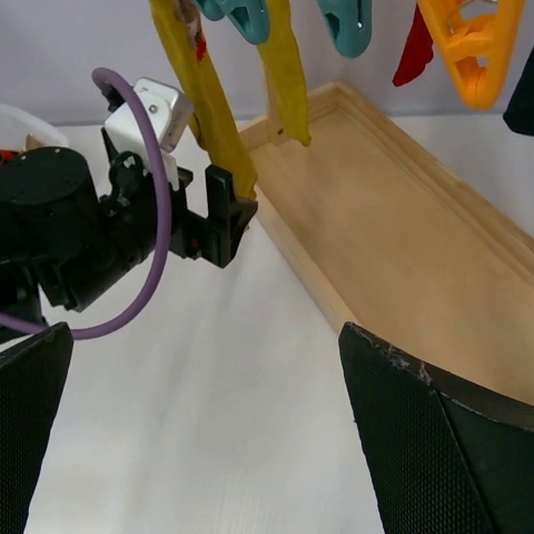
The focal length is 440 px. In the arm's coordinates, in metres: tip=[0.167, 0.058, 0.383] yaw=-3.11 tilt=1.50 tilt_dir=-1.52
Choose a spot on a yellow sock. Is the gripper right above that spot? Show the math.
Yellow sock: at (176, 17)
Spot straight below the gripper: (291, 497)
Offset right in the image ≈ -0.028 m
Offset up in the image ≈ 0.278 m
Image right, in the arm's axes = (cos(yaw), sin(yaw)) = (cos(-3.11), sin(-3.11)) = (-1.000, -0.032)
Image up, in the arm's axes = (-sin(yaw), cos(yaw)) = (0.032, -1.000)
Move = offset right × image right + offset up × image up = -0.028 × (-1.000, -0.032) + 0.278 × (0.032, -1.000) = (0.037, -0.277) m
Goal = tip + move = (0.167, 0.058) + (0.037, -0.277) = (0.204, -0.219) m
Distance to move = √(0.037² + (-0.277)²) = 0.279 m
Lined up (within 0.02 m)? 0.279 ≥ 0.02, so no
